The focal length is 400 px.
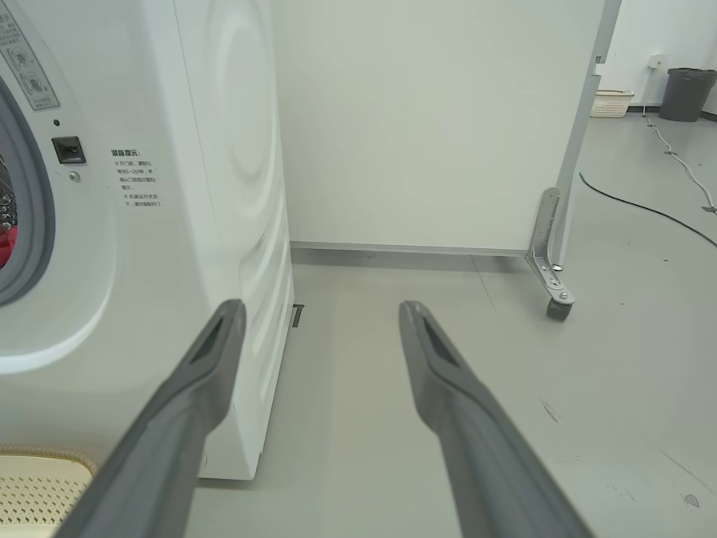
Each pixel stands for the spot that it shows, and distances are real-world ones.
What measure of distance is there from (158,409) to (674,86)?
3349mm

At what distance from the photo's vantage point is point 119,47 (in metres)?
0.253

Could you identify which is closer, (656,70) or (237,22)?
(237,22)

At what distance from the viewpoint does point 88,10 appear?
243 mm

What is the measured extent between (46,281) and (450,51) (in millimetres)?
787

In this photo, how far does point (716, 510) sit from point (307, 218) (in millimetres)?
865

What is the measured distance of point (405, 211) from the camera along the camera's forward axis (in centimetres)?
94.9

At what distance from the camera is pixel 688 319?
88.6 centimetres

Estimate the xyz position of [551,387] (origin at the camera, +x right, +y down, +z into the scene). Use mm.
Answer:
(337, 209, 708)

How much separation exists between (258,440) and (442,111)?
72.3 centimetres

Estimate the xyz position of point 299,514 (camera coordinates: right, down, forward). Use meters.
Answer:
(-0.077, 0.331, 0.489)

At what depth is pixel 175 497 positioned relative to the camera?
5.7 cm

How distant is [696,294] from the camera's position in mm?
975

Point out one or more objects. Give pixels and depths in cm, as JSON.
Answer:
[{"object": "white washing machine", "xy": [210, 187], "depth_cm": 35.3}, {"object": "caster", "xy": [558, 309], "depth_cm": 86.0}, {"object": "dark bin", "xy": [686, 91], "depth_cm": 253.9}]

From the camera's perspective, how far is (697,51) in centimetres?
247.7

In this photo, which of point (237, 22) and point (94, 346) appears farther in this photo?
point (237, 22)

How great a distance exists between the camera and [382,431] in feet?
2.020

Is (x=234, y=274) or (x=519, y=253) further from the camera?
(x=519, y=253)
